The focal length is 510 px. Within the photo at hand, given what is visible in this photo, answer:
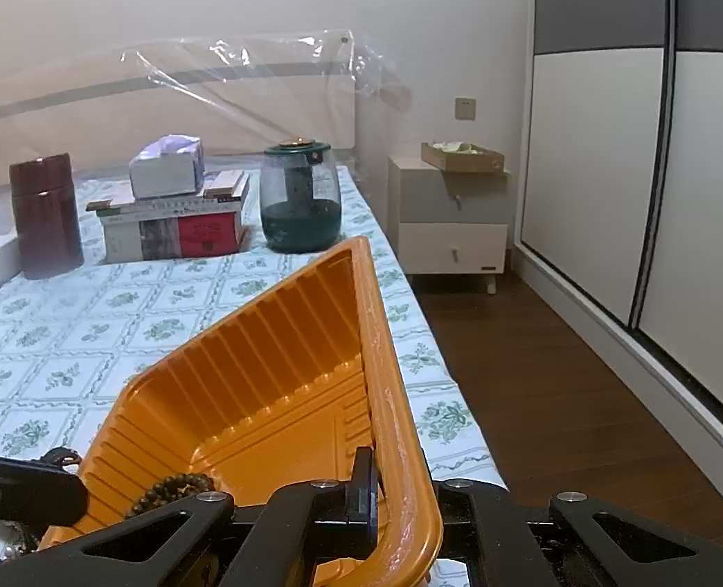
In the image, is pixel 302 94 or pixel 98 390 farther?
pixel 302 94

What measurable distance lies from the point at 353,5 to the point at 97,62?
3.411ft

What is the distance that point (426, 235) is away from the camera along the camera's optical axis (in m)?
1.861

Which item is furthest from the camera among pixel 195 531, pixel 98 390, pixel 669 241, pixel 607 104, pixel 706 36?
pixel 607 104

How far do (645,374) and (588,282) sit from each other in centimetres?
45.6

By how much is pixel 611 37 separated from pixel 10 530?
1756mm

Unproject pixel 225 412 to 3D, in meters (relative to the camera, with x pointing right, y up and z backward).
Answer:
(-0.098, -0.083, -0.355)

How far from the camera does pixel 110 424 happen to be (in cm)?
27.5

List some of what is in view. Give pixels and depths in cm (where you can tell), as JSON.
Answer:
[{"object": "tissue box", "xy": [167, 172], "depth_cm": 72.3}, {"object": "dark red canister", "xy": [43, 217], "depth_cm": 71.6}, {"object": "nightstand", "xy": [452, 217], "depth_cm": 184.0}, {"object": "green-flowered sheet", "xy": [43, 341], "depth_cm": 52.5}, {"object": "green glass jar", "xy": [300, 196]}]

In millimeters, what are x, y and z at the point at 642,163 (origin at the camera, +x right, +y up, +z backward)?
(784, 384, -1282)

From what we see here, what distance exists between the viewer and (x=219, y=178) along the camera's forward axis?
0.824 meters

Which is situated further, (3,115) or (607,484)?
(3,115)

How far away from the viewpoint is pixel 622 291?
4.692ft

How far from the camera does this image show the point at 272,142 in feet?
6.233

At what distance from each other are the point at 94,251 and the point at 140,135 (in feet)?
3.905

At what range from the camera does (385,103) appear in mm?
1965

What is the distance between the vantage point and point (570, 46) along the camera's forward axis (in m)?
1.591

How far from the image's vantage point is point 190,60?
1793 millimetres
